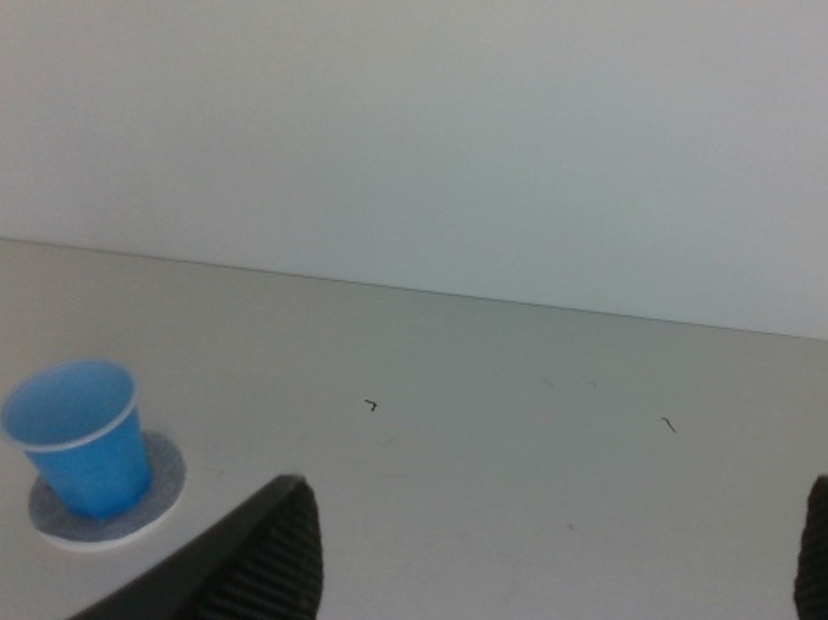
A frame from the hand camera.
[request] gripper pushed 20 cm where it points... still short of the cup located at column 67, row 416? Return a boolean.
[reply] true
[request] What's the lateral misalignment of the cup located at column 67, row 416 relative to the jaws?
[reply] 10.3 in left
